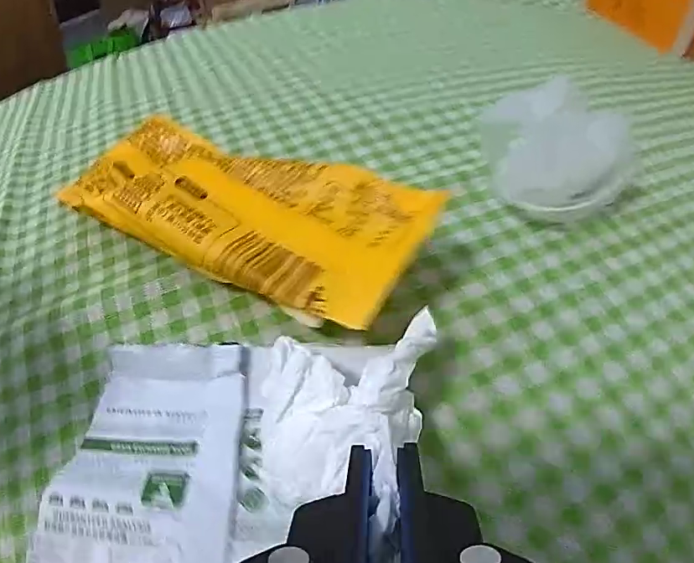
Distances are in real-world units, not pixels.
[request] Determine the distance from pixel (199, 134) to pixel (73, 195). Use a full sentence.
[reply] The vector from pixel (199, 134) to pixel (73, 195) has a length of 8.8 cm.
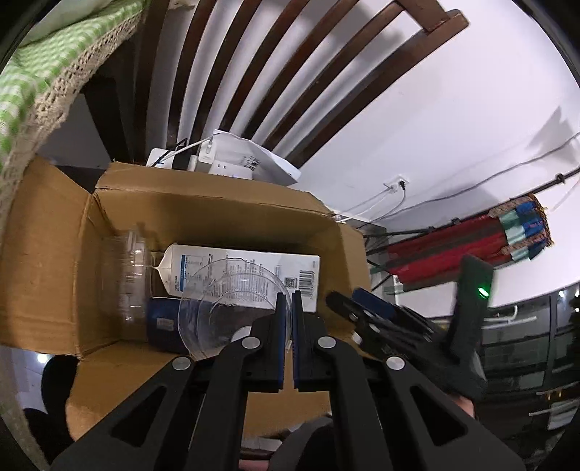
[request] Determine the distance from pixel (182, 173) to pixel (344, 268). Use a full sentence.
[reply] The vector from pixel (182, 173) to pixel (344, 268) has a length of 23.2 cm.
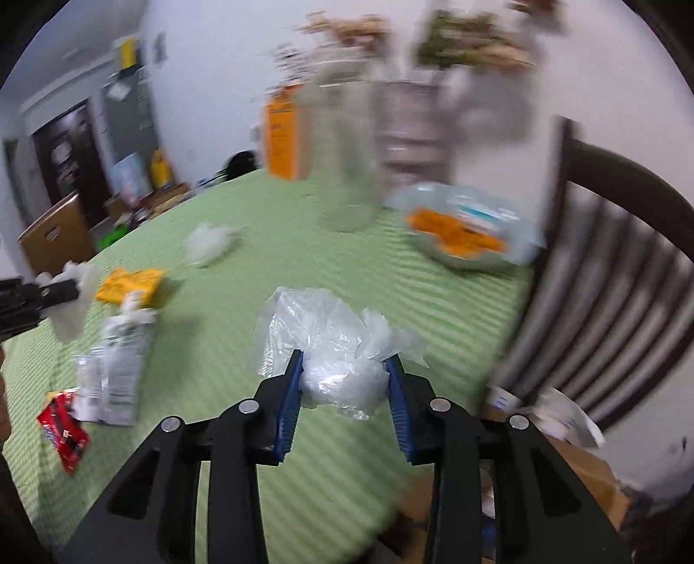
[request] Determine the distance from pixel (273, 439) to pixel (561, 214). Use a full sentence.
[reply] The vector from pixel (273, 439) to pixel (561, 214) has a length of 39.9 cm.
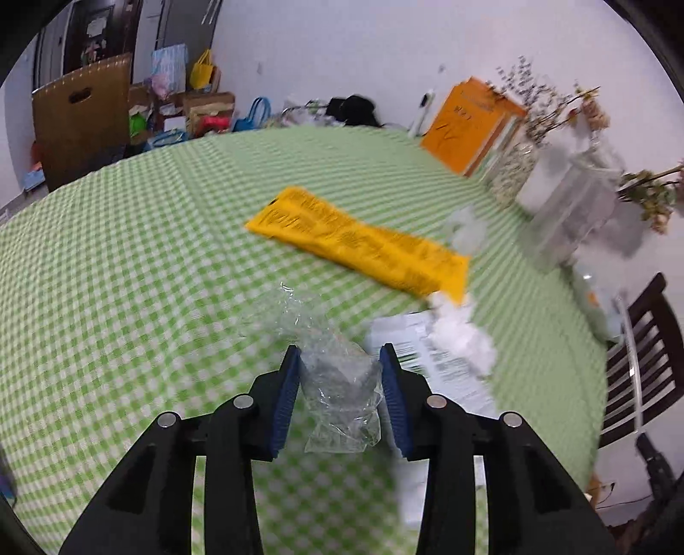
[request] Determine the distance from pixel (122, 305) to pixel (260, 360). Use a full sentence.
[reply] The vector from pixel (122, 305) to pixel (260, 360) has a length of 11.5 cm.
